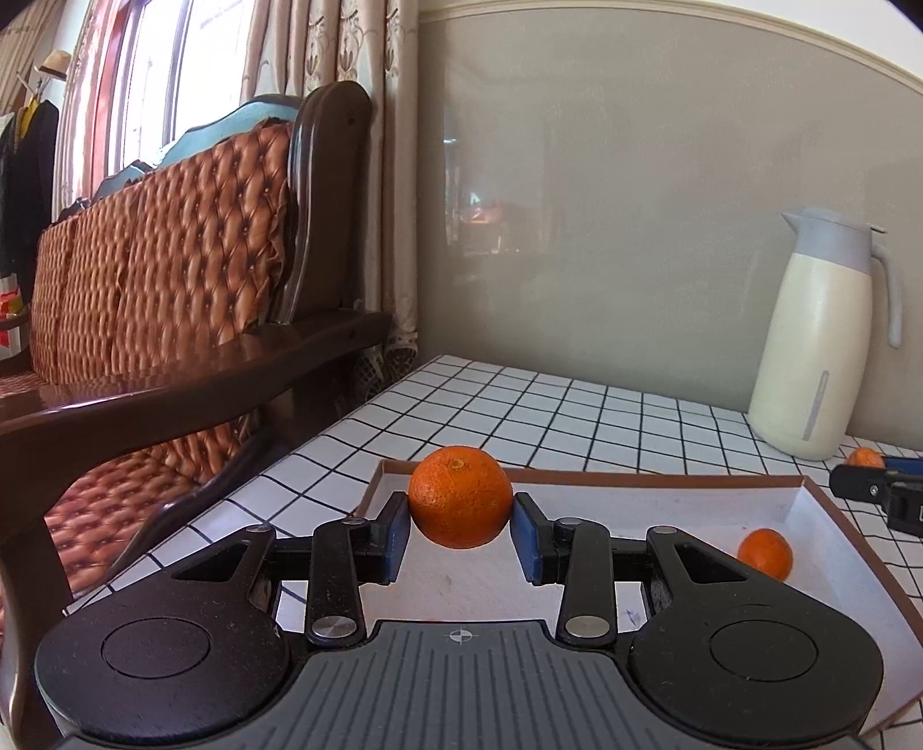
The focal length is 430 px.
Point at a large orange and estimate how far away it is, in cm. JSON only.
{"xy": [460, 497], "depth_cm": 13.4}
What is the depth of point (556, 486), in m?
0.269
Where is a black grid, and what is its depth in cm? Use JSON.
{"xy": [520, 410], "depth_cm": 46.2}
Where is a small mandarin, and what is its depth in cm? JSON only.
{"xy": [765, 552], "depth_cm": 20.4}
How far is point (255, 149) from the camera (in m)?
0.471
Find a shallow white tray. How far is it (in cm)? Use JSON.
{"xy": [808, 502], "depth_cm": 24.5}
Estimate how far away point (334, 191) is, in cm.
49.8
